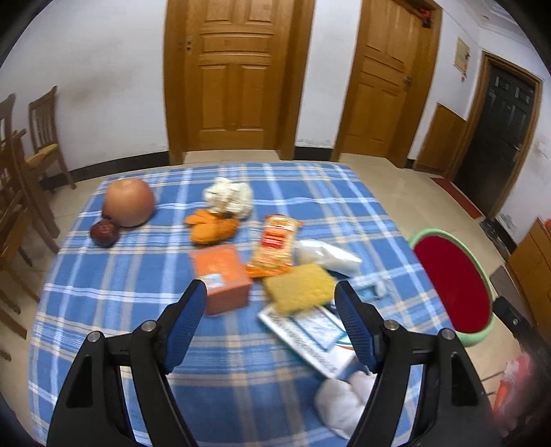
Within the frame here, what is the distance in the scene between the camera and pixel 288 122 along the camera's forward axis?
1449mm

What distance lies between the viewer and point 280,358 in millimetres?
162

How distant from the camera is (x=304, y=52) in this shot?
1.067 m

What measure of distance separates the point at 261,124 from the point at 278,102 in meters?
0.242

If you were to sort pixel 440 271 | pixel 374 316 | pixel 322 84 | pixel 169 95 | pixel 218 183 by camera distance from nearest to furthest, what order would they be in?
pixel 374 316, pixel 218 183, pixel 440 271, pixel 169 95, pixel 322 84

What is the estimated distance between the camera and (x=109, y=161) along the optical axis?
1260 millimetres

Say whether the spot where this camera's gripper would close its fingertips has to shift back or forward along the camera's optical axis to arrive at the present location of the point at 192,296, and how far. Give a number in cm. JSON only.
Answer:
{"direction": "back", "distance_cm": 3.4}

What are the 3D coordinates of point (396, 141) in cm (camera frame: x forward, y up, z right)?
(190.0, 95.0, 135.1)

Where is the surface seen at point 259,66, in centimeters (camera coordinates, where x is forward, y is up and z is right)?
(126.4, 121.9, -10.5)

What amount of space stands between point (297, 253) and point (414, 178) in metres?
2.253

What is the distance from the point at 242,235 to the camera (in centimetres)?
26.5

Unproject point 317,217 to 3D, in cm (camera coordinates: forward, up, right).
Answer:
(30.4, 1.5, 6.5)

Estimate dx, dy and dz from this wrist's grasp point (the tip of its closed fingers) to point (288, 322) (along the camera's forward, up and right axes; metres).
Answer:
(0.039, -0.047, 0.014)

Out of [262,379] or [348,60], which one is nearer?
[262,379]

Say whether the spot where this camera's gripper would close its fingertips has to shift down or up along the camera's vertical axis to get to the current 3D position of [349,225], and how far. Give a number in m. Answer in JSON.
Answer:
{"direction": "up", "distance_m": 0.039}

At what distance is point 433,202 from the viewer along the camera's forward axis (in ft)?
5.069

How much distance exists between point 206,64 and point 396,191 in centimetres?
182.6

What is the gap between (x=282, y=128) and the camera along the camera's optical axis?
155.9 cm

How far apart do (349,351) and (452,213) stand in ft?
6.994

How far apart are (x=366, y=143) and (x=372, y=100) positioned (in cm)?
47.6

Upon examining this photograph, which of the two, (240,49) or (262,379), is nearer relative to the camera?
(262,379)

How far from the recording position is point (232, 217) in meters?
0.268

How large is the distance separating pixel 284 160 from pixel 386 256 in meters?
1.534

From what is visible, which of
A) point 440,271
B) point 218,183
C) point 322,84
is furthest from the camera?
point 322,84

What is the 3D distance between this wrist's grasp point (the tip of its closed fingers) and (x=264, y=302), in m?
0.083

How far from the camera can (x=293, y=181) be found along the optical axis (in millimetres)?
368

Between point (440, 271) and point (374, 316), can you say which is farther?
point (440, 271)
